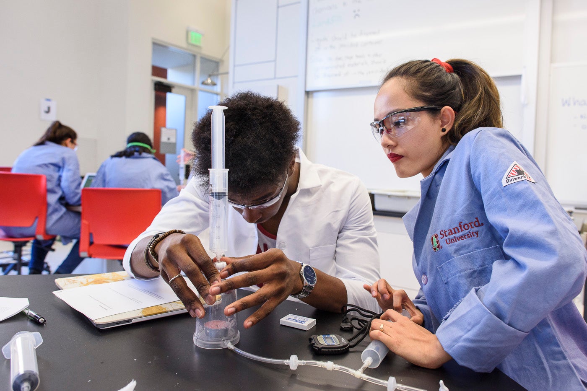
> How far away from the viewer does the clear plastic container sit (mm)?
Approximately 665 mm
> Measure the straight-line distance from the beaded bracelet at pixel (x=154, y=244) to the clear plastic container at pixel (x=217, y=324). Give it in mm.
Approximately 229 mm
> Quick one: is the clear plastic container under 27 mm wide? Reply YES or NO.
NO
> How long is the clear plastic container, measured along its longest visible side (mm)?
Approximately 85 mm
